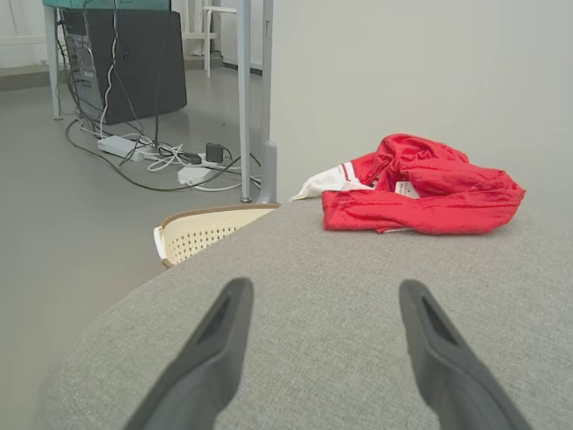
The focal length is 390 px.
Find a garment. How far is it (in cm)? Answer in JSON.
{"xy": [423, 197], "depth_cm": 40.0}
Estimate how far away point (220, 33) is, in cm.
278.6
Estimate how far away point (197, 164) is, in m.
1.498
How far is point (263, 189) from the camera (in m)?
1.114
